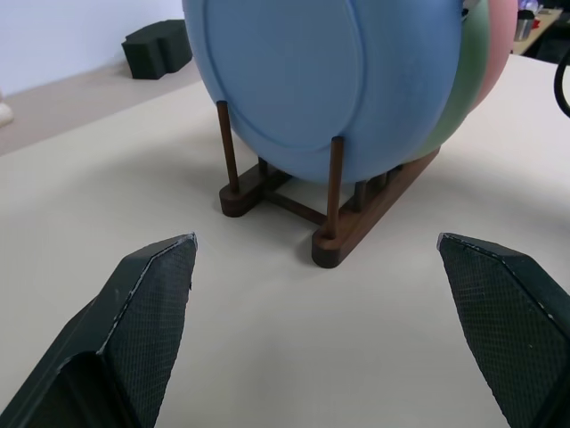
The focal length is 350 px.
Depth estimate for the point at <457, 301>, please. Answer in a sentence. By my estimate, the point at <457, 301> is 0.093 meters from the camera.
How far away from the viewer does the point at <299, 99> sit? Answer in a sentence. The z-distance from the camera to the point at <299, 99> is 0.209 meters.
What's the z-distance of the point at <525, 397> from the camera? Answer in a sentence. The point at <525, 397> sits 0.066 meters from the camera.
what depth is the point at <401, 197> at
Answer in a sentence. The z-distance from the camera to the point at <401, 197> is 0.307 meters.
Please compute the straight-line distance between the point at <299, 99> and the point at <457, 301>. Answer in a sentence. The Euclidean distance from the point at <299, 99> to the point at <457, 301> measures 0.153 meters.
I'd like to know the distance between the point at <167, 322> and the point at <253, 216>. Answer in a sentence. In the real scene, the point at <167, 322> and the point at <253, 216> are separated by 0.214 meters, point to point.
